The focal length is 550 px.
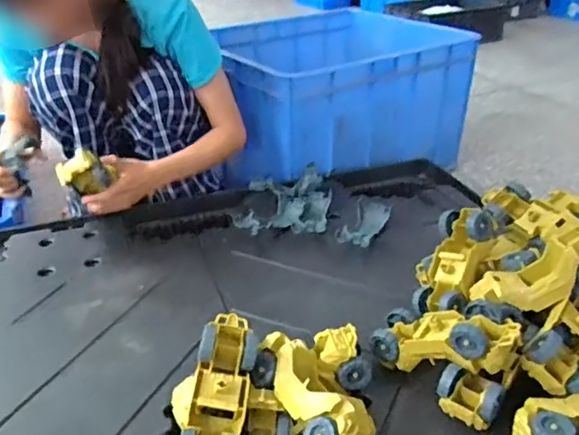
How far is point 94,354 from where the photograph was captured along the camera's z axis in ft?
2.279

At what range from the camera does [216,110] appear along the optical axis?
0.964 meters

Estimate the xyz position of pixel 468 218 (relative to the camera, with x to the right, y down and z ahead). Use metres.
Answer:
(0.228, 0.001, 0.707)

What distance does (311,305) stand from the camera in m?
0.785

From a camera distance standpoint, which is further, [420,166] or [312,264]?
[420,166]

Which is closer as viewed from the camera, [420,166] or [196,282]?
[196,282]

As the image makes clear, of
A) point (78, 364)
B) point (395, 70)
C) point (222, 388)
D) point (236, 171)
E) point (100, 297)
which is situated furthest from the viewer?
point (236, 171)

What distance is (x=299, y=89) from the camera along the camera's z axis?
1.014 m

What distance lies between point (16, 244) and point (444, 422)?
714mm

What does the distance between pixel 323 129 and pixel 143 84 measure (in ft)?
1.168

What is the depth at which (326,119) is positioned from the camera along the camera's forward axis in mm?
1070

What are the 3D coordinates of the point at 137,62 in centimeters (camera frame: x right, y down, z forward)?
(-23.4, -23.9, 86.1)

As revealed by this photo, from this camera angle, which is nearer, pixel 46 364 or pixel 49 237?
pixel 46 364

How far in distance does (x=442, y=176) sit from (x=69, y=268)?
71.2 cm

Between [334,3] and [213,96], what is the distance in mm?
2054

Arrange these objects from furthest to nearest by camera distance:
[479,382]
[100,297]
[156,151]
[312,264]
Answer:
[156,151], [312,264], [100,297], [479,382]

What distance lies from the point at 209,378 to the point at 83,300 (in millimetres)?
306

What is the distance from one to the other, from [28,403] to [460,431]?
0.481m

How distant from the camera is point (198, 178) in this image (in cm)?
108.4

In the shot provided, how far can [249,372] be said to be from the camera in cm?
58.6

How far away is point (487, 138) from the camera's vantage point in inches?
57.04

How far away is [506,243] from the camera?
785 millimetres

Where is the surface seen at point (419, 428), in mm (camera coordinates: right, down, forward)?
(140, 226, 594)
